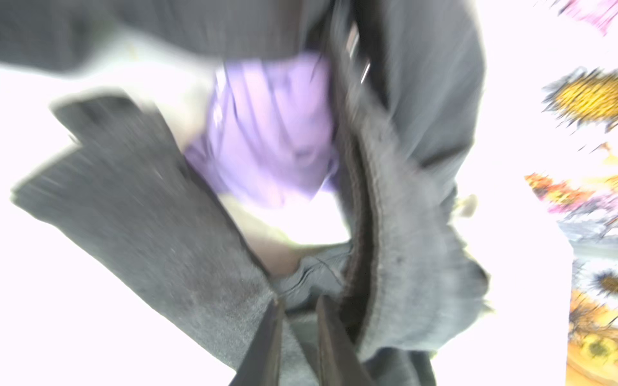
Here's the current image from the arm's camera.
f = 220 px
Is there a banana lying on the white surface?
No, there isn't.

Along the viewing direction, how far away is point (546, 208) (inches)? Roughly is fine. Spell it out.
twenty-three inches

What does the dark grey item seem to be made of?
It seems to be made of soft woven or knitted fabric.

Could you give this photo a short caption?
Dark grey and purple fabric lie crumpled on a bright white surface beside a floral pattern.

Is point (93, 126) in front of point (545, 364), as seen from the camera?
yep

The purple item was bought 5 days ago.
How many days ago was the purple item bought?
5 days ago

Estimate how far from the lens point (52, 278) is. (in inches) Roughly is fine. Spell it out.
five inches

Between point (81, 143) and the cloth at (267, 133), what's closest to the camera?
point (81, 143)

